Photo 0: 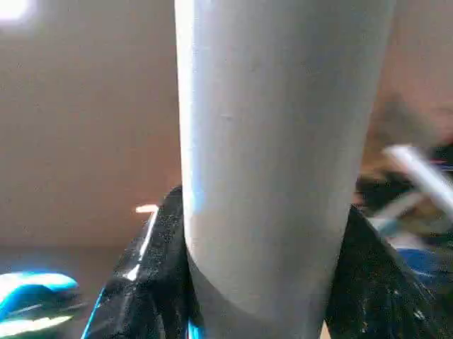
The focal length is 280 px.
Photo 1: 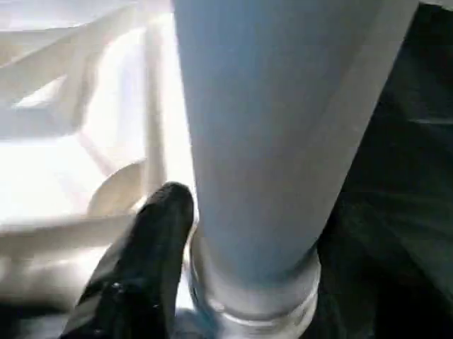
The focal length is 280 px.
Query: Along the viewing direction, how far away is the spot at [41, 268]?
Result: 19.0 cm.
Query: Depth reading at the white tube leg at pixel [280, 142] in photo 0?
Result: 4.9 cm.
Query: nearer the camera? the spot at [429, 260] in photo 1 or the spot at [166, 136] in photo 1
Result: The spot at [429, 260] in photo 1.
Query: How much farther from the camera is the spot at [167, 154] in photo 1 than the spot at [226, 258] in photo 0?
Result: 16.6 cm.
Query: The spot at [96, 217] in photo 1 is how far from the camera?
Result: 19.6 cm.
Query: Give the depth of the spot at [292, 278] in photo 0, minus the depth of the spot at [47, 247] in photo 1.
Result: -13.6 cm.
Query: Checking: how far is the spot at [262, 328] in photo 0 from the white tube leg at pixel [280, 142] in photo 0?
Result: 4.7 cm.
